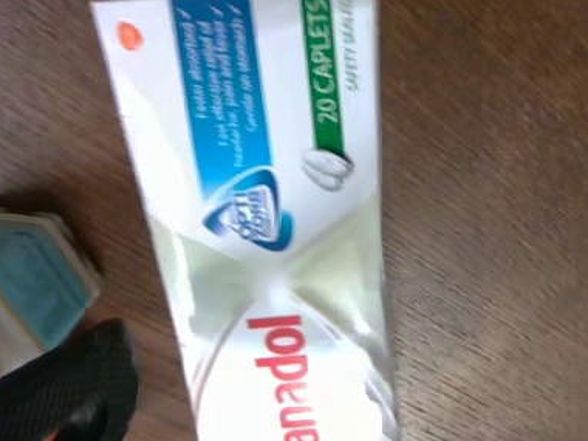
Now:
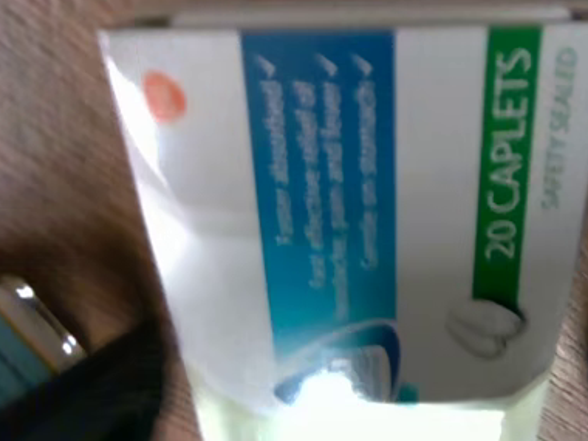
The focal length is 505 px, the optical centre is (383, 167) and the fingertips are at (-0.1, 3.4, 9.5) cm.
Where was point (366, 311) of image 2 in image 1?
[254, 160]
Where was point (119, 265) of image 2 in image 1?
[121, 203]
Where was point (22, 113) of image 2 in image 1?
[37, 81]
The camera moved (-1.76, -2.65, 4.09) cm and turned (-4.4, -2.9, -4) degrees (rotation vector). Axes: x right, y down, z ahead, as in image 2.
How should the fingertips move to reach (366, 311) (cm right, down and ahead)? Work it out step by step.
Same point in image 1: (254, 160)
Lens distortion: small
Without the rotation = (254, 160) rotated by (4.4, 2.9, 4) degrees = (283, 113)
Shift in y = 113 − 311 = -198 px
Pixels from centre = 113 − 167 = -54 px
Depth = (focal length × move down − pixels from centre × move ahead) ÷ shift = (505 × (-2.65) − (-54) × 4.09) ÷ (-198) = (-1338.25 − (-220.86)) ÷ (-198) = -1117.39 ÷ (-198) = 5.6 cm
Right of the camera = (x − centre x) × depth ÷ focal length = (366 − 383) × 5.6 ÷ 505 = -0.2 cm
Down from the camera = (y − centre y) × depth ÷ focal length = (311 − 167) × 5.6 ÷ 505 = 1.6 cm
From the fingertips = (right, down, depth) − fingertips = (-0.2, 1.6, 5.6) − (-0.1, 3.4, 9.5) = (-0.1, -1.8, -3.9) cm
Between the fingers? no
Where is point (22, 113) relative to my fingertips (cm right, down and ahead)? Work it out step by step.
Same point in image 1: (37, 81)
Lens distortion: small
Without the rotation = (37, 81) rotated by (4.4, 2.9, 4) degrees = (76, 21)
Shift in y = 21 − 113 = -92 px
Pixels from centre = 21 − 167 = -146 px
Depth = (focal length × move down − pixels from centre × move ahead) ÷ shift = (505 × (-2.65) − (-146) × 4.09) ÷ (-92) = (-1338.25 − (-597.14)) ÷ (-92) = -741.11 ÷ (-92) = 8.1 cm
Right of the camera = (x − centre x) × depth ÷ focal length = (22 − 383) × 8.1 ÷ 505 = -5.8 cm
Down from the camera = (y − centre y) × depth ÷ focal length = (113 − 167) × 8.1 ÷ 505 = -0.9 cm
From the fingertips = (right, down, depth) − fingertips = (-5.8, -0.9, 8.1) − (-0.1, 3.4, 9.5) = (-5.7, -4.3, -1.4) cm
Between the fingers? no
